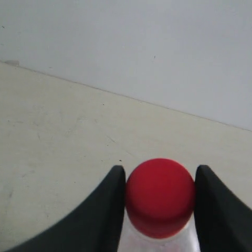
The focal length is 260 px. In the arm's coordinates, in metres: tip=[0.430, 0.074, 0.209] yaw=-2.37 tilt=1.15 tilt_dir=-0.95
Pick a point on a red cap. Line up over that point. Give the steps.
Red cap: at (160, 197)
Going straight down, the gripper lands at: (160, 183)
Error right in the picture ≈ -0.003 m
Error up in the picture ≈ -0.012 m
Picture right, in the arm's axes = (cos(yaw), sin(yaw)) = (cos(-2.37), sin(-2.37)) = (-0.717, -0.697)
Picture up, in the arm's axes = (-sin(yaw), cos(yaw)) = (0.697, -0.717)
Move = error right * picture right + error up * picture up = -0.003 * (-0.717, -0.697) + (-0.012) * (0.697, -0.717) = (-0.006, 0.011) m
Target = tip + move = (0.430, 0.074) + (-0.006, 0.011) = (0.424, 0.085) m
Length of the move = sqrt((-0.006)^2 + 0.011^2) = 0.013 m
Lined up already (within 0.02 m)? 0.013 < 0.02, so yes
